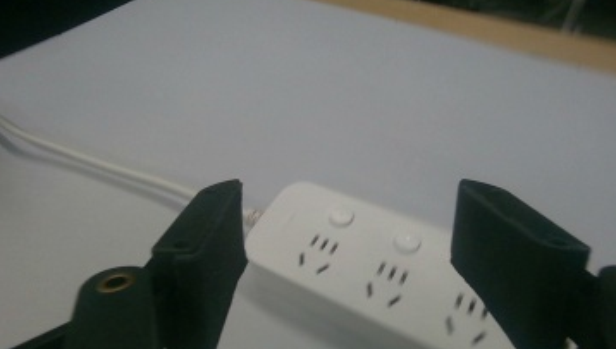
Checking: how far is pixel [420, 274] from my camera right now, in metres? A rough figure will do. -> From the viewpoint of this photo, pixel [420, 274] is 0.19 m away.
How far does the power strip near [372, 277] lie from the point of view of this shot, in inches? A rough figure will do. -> The range from the camera to the power strip near [372, 277] is 8 in.
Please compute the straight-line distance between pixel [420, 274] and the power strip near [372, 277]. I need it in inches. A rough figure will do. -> The vector from pixel [420, 274] to the power strip near [372, 277] has a length of 1 in.
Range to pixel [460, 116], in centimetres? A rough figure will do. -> The distance between the lens and pixel [460, 116] is 31 cm.
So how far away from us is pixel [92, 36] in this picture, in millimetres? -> Seen from the camera, pixel [92, 36] lies at a depth of 517 mm.
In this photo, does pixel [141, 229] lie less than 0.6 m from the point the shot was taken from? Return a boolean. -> true
